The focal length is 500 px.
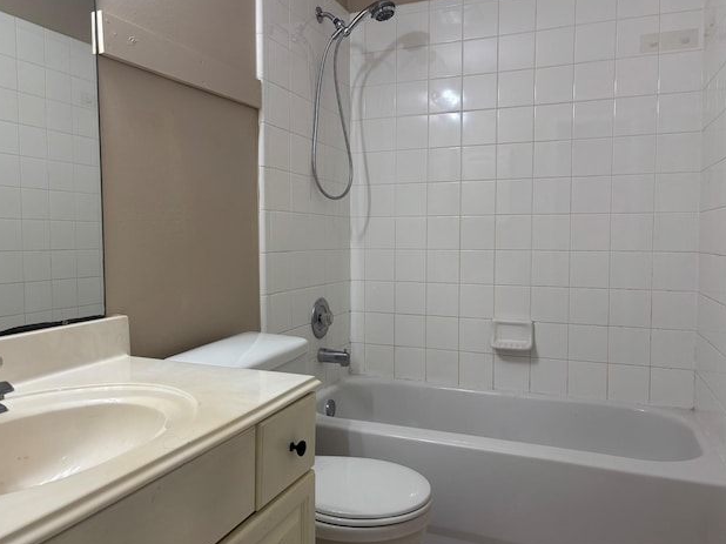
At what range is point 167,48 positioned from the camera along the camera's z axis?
1.34 meters

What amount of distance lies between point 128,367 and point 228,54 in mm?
1043

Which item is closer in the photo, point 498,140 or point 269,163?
point 269,163

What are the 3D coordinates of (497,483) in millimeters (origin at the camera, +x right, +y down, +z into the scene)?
(423, 664, 1579)

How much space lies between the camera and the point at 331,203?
2.28 m

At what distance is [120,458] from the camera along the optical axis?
0.62m

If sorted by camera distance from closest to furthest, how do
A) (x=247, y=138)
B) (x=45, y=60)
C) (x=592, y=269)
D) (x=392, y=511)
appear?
(x=45, y=60), (x=392, y=511), (x=247, y=138), (x=592, y=269)

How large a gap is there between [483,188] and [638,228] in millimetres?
643

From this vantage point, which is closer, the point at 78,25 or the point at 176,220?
the point at 78,25

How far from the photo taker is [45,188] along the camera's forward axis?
107 cm

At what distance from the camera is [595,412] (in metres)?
2.07

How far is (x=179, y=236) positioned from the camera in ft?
4.70

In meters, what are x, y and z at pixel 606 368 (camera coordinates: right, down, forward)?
(1.02, 0.40, 2.10)

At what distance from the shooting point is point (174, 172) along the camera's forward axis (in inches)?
55.3

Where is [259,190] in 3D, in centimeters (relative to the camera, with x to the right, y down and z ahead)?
(-37, -29, 177)

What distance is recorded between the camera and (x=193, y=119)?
1.47 meters

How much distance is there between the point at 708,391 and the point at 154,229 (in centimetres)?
189

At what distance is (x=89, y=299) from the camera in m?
1.17

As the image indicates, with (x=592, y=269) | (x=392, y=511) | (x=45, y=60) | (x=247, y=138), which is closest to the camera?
(x=45, y=60)

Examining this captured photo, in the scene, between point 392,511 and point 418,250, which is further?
point 418,250

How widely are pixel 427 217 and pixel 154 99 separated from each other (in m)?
1.34

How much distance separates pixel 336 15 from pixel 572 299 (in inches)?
65.0

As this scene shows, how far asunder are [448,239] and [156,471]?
185 centimetres
